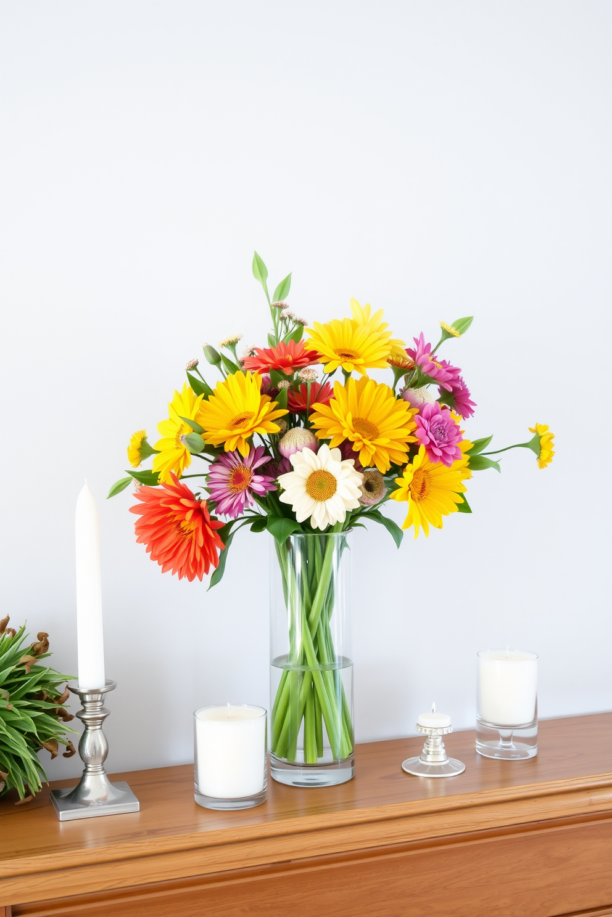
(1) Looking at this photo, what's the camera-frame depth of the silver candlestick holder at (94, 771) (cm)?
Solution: 114.3cm
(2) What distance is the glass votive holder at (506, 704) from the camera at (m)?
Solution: 1.279m
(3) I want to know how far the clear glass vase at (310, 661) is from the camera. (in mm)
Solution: 1177mm
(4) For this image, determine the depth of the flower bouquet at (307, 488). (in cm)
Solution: 111.7cm
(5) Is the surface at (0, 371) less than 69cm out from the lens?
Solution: No
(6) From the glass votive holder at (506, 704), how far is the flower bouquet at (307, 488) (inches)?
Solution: 13.8in
